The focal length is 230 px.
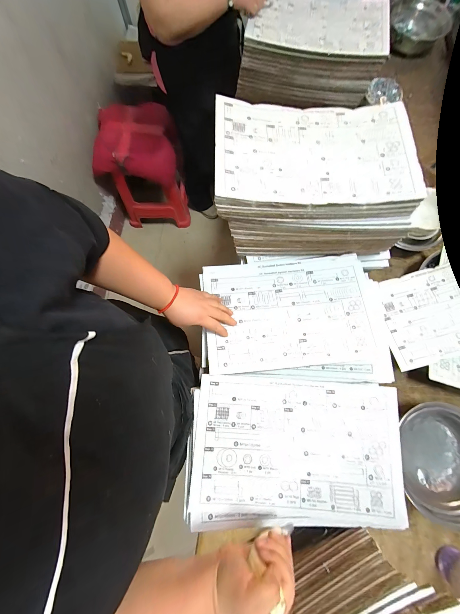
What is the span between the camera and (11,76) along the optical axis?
27.41 inches

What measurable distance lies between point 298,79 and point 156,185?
1.011 m

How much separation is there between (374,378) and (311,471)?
0.241 meters

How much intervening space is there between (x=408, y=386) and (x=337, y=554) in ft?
1.437

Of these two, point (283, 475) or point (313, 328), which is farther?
point (313, 328)

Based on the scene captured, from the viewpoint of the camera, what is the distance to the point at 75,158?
1.034m

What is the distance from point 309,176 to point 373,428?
1.667 feet

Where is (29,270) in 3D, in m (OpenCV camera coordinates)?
(-0.150, -0.028, 0.170)

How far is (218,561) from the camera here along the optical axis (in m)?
0.293

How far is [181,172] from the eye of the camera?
1340mm

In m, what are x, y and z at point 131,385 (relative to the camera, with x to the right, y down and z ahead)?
(-0.093, 0.074, 0.214)

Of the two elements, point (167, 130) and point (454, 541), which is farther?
point (167, 130)

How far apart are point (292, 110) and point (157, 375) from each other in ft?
1.919

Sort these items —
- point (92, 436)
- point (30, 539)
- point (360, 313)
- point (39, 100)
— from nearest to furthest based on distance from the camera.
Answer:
point (30, 539), point (92, 436), point (360, 313), point (39, 100)

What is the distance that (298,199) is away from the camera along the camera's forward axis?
16.99 inches

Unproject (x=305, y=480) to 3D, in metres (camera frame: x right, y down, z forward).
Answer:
(0.144, 0.331, 0.434)

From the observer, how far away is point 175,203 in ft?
4.473

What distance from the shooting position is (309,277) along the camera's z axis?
0.565 meters

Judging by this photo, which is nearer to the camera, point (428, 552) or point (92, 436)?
point (92, 436)

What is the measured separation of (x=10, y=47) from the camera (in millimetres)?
641

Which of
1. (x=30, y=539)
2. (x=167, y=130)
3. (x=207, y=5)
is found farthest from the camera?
(x=167, y=130)

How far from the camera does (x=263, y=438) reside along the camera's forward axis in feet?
1.471

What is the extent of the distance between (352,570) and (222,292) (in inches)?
21.06
